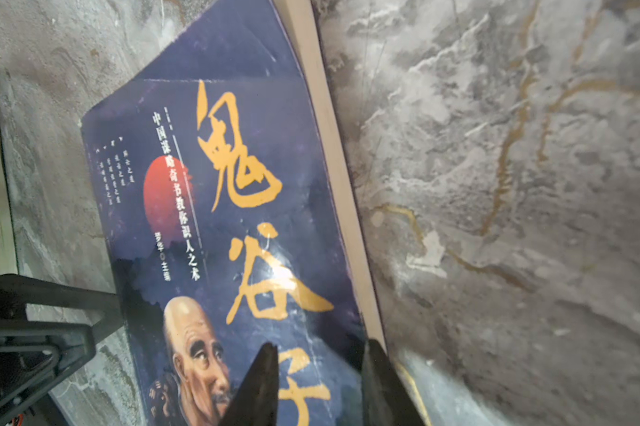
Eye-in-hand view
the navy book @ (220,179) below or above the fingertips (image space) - above
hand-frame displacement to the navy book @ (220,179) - 4 cm to the left / 4 cm up / 4 cm forward
